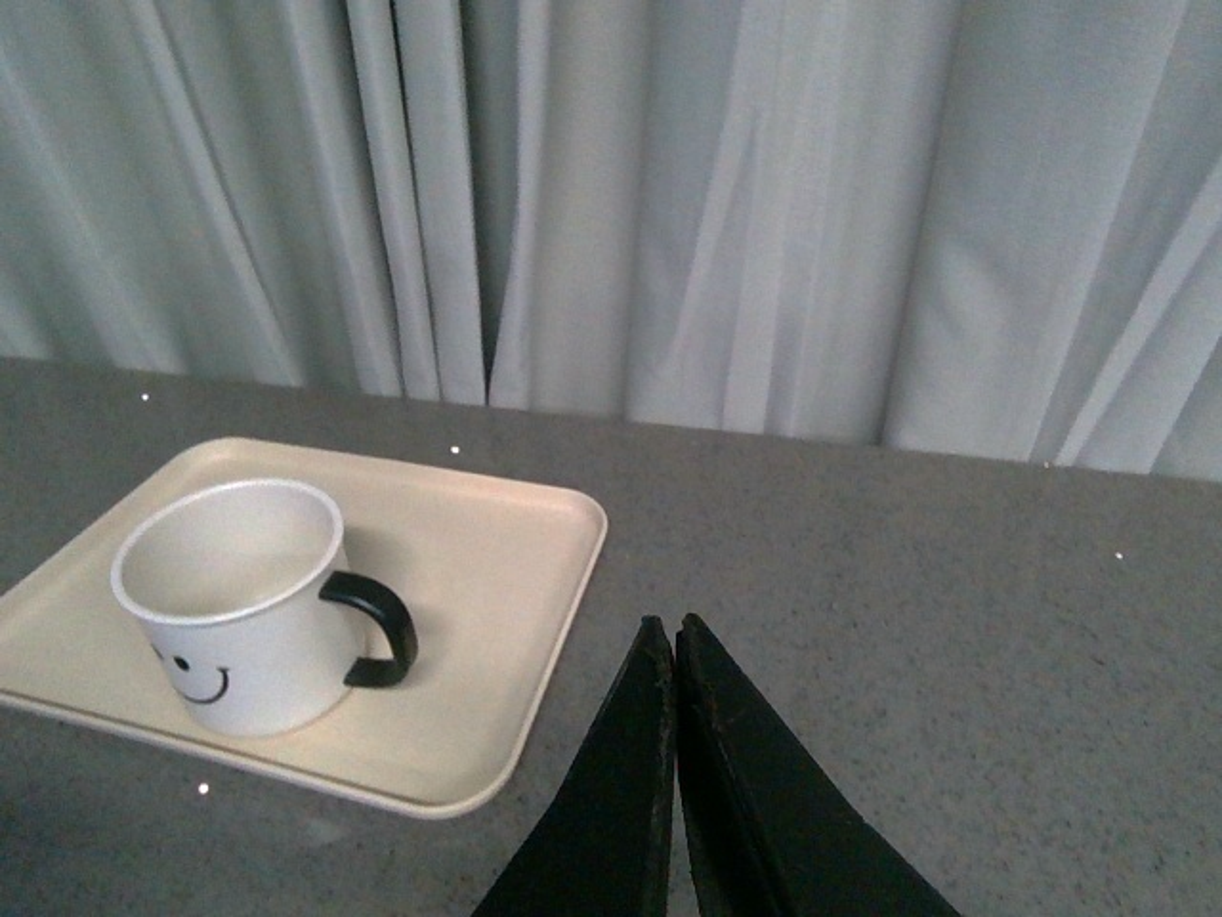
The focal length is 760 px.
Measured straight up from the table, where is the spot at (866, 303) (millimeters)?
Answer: Approximately 104 mm
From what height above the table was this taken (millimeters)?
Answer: Approximately 301 mm
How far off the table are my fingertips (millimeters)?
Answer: Approximately 226 mm
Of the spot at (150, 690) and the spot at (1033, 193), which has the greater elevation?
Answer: The spot at (1033, 193)
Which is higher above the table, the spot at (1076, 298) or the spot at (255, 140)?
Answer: The spot at (255, 140)
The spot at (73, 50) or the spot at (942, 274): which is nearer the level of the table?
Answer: The spot at (942, 274)
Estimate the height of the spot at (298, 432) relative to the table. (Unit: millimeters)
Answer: Approximately 0 mm
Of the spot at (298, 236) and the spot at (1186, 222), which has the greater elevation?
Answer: The spot at (1186, 222)
